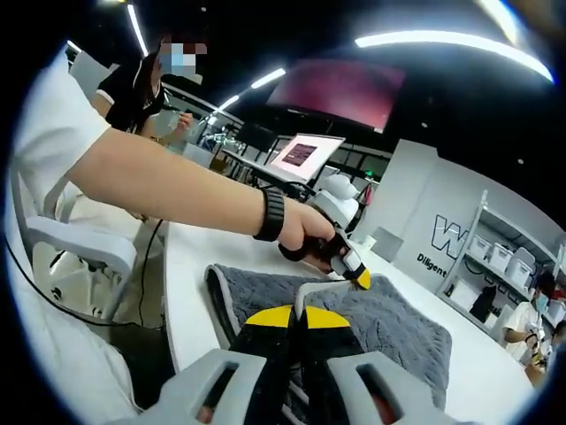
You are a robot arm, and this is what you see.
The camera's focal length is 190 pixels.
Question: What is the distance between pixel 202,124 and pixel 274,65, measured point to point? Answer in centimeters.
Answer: I get 325.0 cm.

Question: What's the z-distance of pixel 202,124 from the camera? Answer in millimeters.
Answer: Roughly 4767 mm from the viewpoint.

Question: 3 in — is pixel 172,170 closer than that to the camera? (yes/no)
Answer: no

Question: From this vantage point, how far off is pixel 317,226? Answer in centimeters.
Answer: Depth: 24.4 cm.

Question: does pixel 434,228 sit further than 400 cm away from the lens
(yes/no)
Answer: no

